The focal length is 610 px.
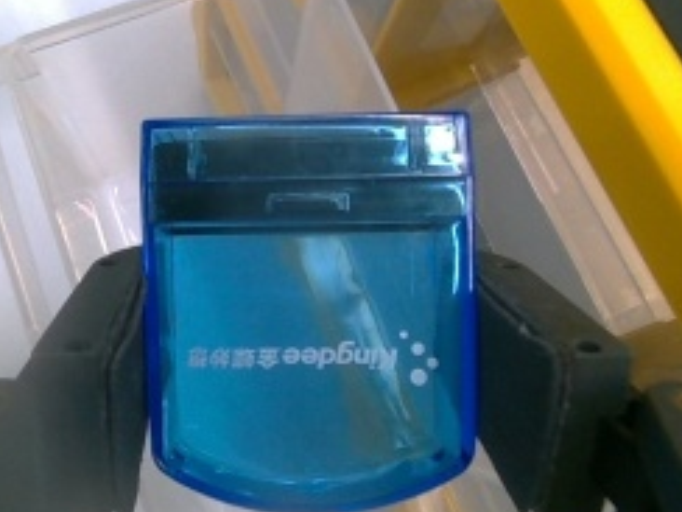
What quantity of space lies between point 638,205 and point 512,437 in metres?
0.05

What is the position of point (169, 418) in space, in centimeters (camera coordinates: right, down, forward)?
(-2.4, 2.3, 8.2)

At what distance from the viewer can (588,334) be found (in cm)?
7.9

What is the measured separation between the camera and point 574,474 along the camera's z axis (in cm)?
7.8

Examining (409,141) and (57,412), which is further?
(409,141)

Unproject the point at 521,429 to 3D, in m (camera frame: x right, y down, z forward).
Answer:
(0.023, 0.022, 0.082)

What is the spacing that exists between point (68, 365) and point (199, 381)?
0.02m

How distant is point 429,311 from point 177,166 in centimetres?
4.1

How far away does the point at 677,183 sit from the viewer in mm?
104

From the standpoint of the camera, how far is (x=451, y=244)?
9.0cm

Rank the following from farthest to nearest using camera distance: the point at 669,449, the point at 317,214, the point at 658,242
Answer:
1. the point at 658,242
2. the point at 317,214
3. the point at 669,449

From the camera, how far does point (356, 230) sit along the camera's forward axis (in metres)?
0.09

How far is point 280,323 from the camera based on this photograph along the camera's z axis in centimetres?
8.5

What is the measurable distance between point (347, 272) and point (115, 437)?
3.8cm

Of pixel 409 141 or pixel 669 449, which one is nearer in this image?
pixel 669 449

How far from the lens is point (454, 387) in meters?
0.09

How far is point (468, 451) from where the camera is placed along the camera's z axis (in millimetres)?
88

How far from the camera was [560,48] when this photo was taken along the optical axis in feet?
0.37

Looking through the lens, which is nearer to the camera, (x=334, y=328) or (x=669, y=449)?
(x=669, y=449)

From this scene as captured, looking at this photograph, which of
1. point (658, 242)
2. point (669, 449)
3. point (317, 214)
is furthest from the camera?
point (658, 242)

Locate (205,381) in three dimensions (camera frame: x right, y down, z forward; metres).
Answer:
(-0.019, 0.018, 0.083)
